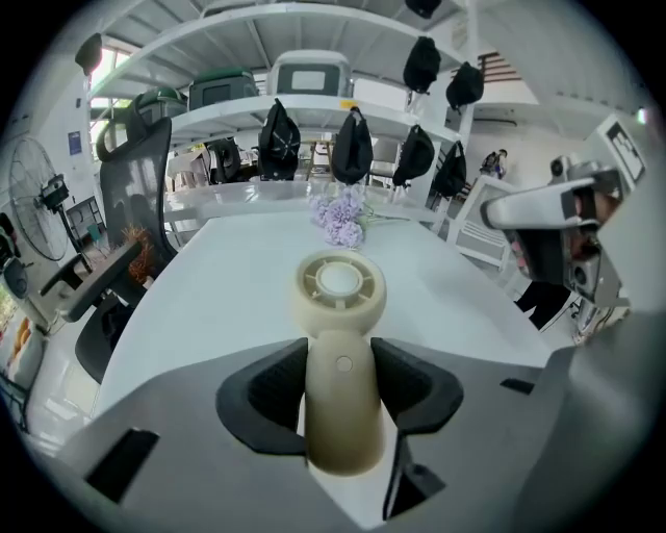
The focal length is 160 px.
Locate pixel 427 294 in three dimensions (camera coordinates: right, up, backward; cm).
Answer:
(13.6, -4.5, -21.7)

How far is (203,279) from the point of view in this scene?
0.676 feet

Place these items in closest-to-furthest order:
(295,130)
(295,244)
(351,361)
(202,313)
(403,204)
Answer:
(351,361) → (202,313) → (295,244) → (295,130) → (403,204)

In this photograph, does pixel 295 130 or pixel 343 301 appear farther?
pixel 295 130

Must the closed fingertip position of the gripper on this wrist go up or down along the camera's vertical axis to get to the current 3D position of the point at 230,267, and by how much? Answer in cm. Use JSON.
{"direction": "up", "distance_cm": 4.9}

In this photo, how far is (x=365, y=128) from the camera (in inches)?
17.49

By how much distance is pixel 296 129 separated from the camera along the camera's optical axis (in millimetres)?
419

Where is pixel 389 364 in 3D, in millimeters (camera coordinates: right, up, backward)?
(32, -61, -84)

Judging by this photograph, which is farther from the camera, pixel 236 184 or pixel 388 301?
pixel 236 184

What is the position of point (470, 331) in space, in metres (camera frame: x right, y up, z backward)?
(0.178, -0.089, -0.163)

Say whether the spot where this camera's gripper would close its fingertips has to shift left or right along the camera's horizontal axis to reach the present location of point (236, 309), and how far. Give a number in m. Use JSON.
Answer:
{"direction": "left", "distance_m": 0.134}

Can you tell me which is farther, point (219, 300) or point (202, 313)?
point (219, 300)

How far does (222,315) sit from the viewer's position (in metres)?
0.163

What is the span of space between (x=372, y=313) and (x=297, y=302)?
53mm

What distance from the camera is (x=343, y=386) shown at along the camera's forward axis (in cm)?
7.7

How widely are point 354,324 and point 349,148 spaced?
54.4 cm

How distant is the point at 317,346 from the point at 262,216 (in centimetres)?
43.4

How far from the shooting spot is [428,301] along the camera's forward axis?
206mm

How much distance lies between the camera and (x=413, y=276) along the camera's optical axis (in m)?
0.249

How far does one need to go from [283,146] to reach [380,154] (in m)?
1.189

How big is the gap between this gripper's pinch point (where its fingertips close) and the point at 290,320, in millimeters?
89

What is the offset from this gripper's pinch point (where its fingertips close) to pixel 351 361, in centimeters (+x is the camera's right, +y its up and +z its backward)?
(0.1, -0.6, 2.3)

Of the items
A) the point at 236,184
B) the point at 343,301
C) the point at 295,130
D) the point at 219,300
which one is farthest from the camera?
the point at 236,184

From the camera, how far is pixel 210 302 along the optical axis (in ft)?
0.577

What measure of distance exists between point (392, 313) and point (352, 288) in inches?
4.25

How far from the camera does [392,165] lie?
49.27 inches

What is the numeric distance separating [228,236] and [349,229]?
0.275m
